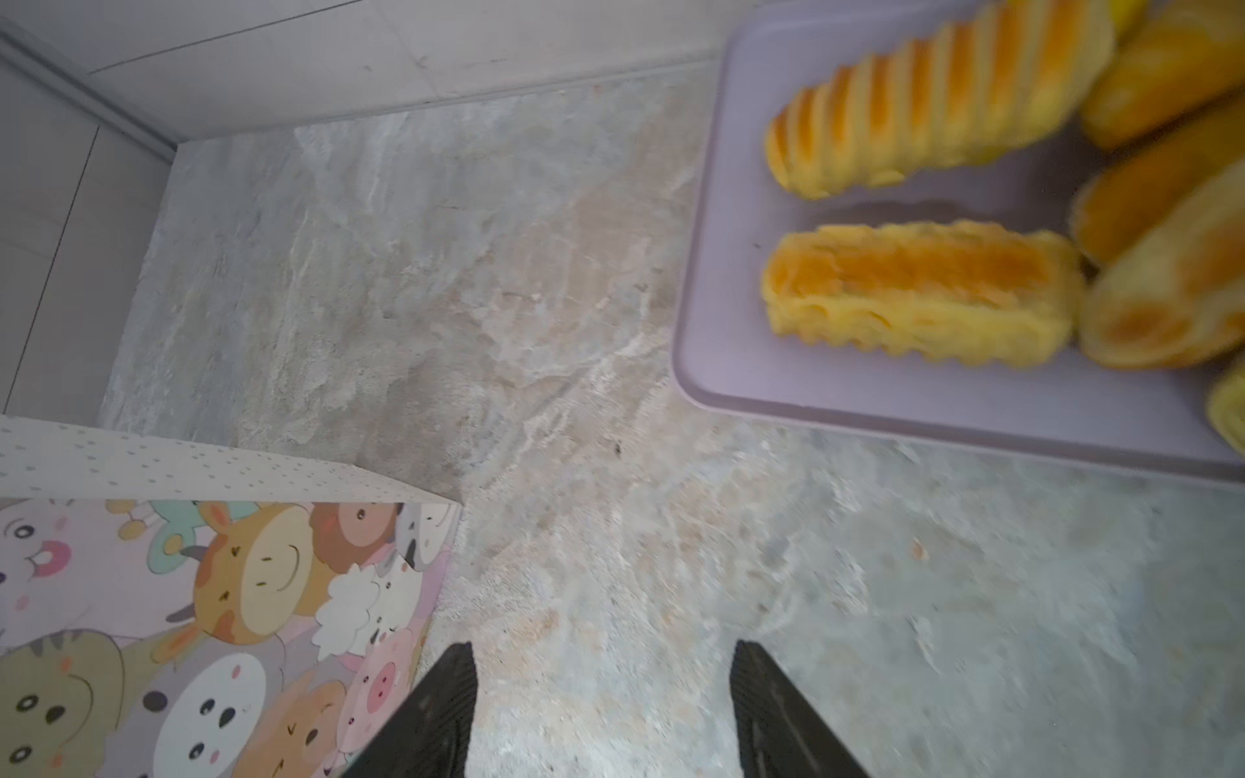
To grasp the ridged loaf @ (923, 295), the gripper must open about 6 cm.
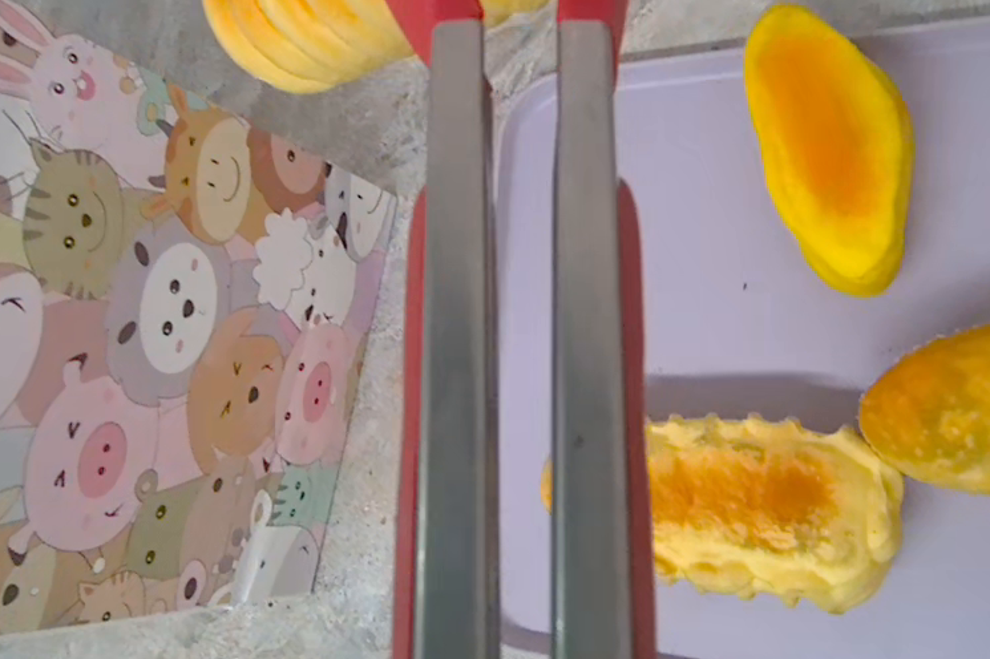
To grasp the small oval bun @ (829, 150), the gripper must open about 6 cm.
